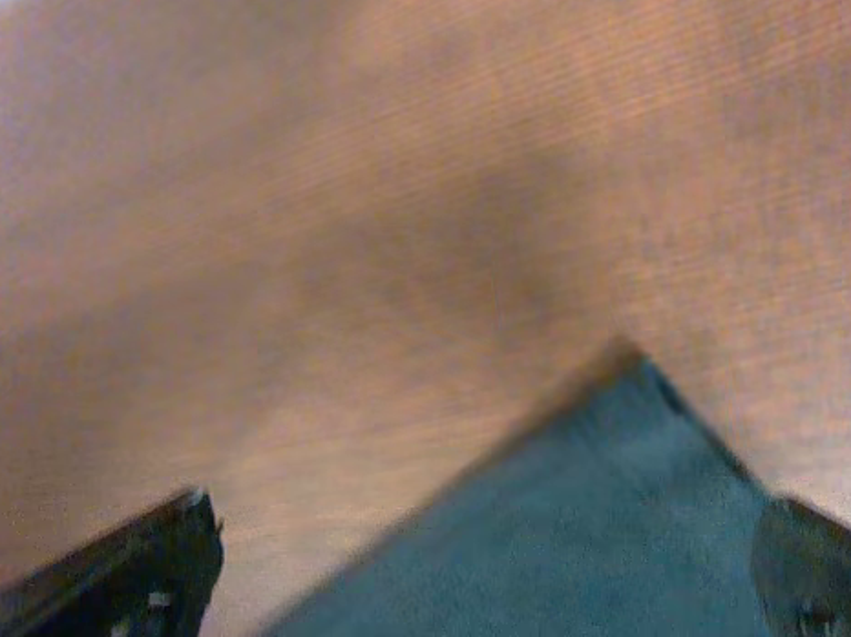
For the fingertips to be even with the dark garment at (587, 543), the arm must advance 5.4 cm.
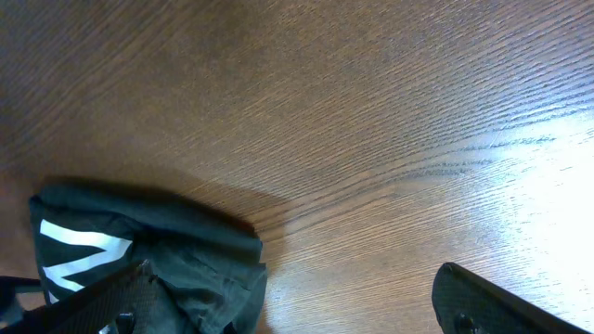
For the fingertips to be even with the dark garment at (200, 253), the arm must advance 13.6 cm.
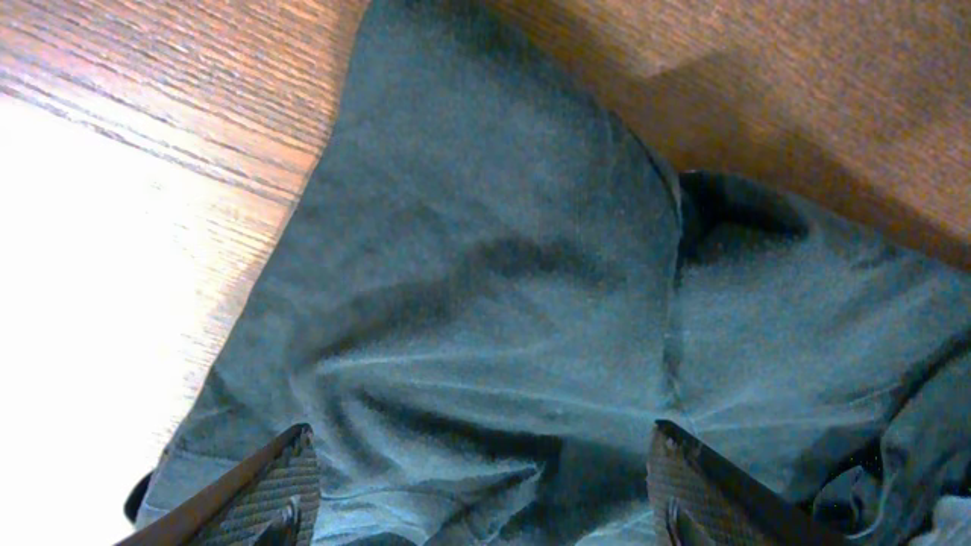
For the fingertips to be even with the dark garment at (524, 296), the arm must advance 6.2 cm.
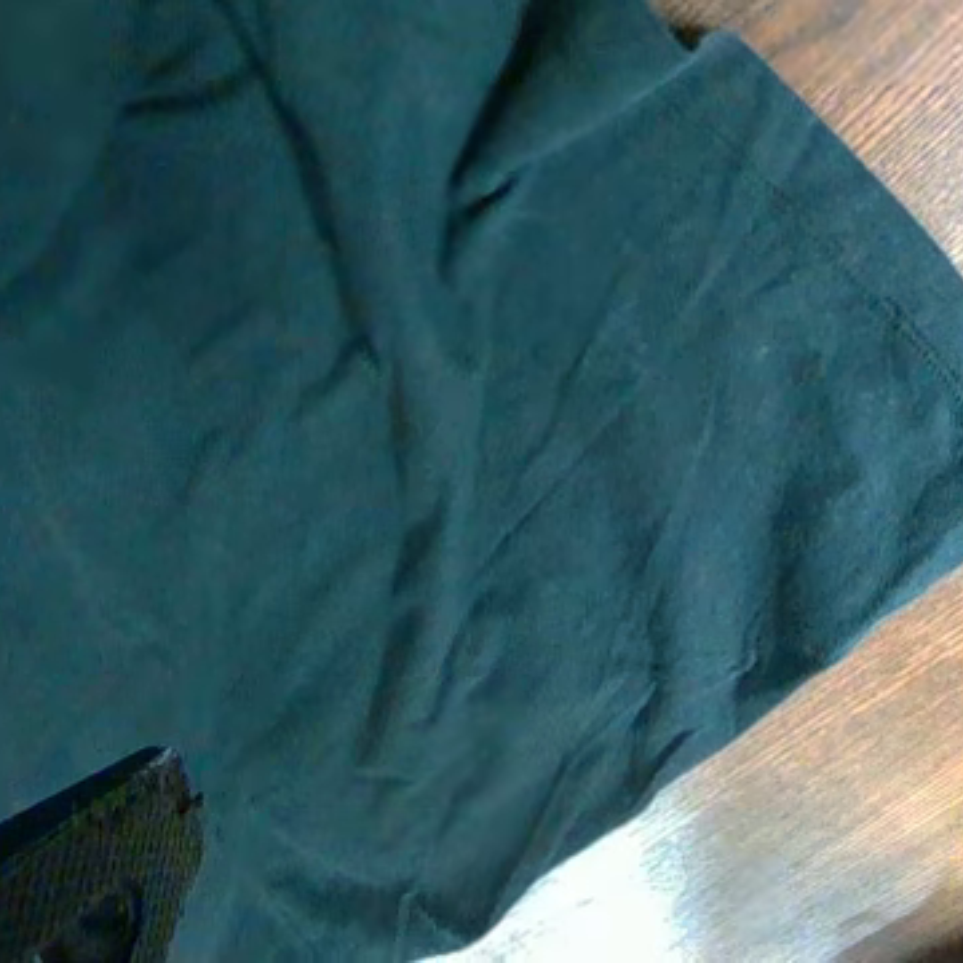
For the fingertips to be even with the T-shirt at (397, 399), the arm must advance 20.8 cm.
